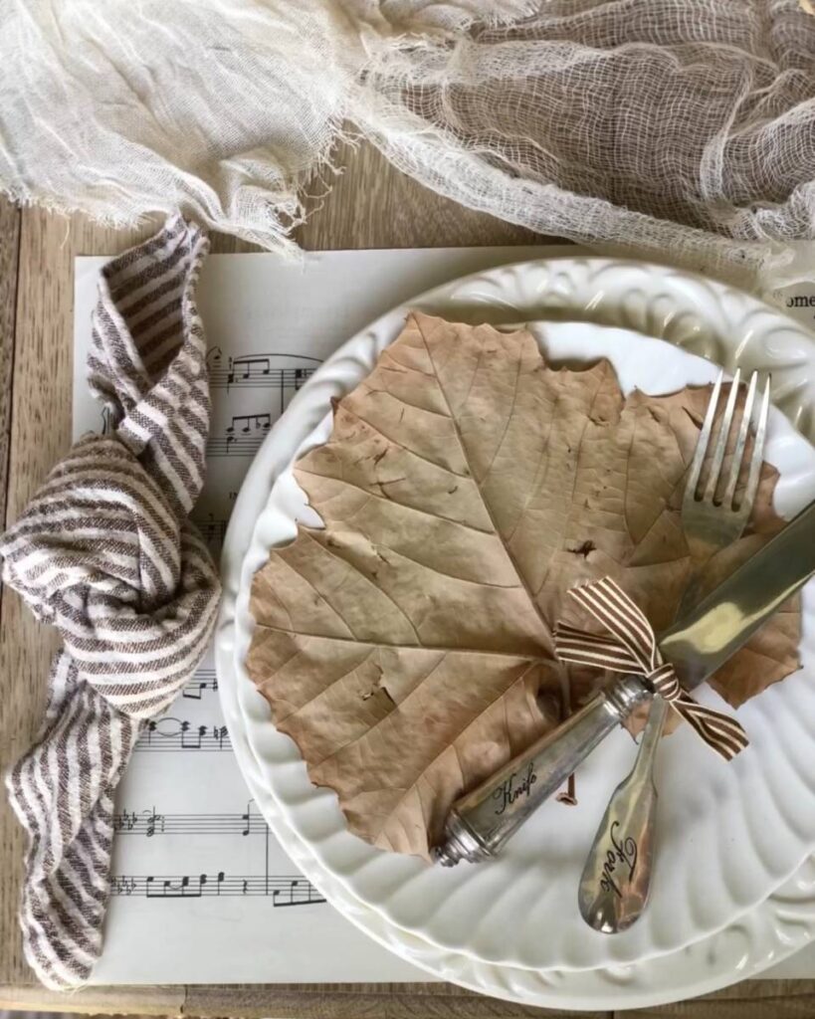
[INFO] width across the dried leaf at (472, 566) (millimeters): 179
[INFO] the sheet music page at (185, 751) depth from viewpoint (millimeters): 580
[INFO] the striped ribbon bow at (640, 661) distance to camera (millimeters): 502
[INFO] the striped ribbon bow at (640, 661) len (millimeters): 78
